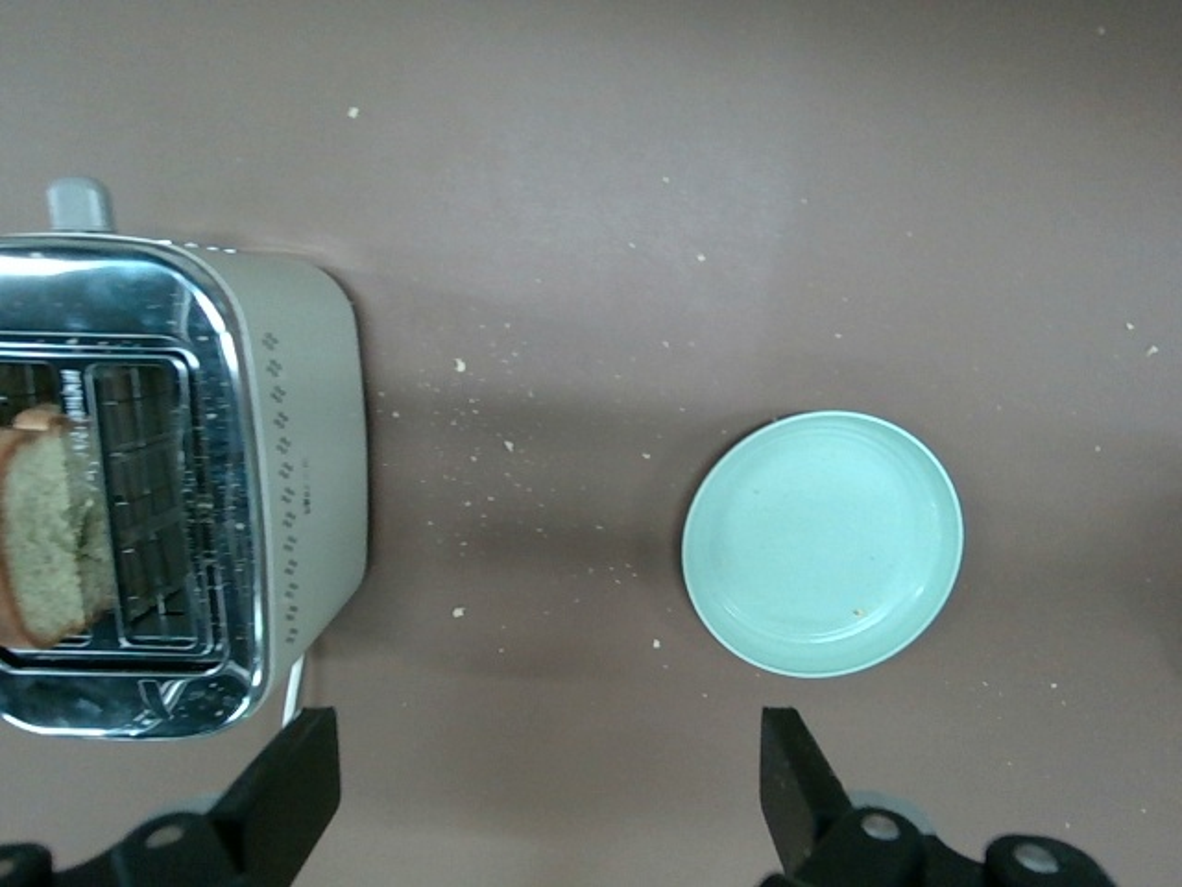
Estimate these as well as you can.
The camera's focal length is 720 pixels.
The real-world width of the pale mint-green round plate is close to 201 millimetres.
Of the pale mint-green round plate and the toaster, the camera is closer to the toaster.
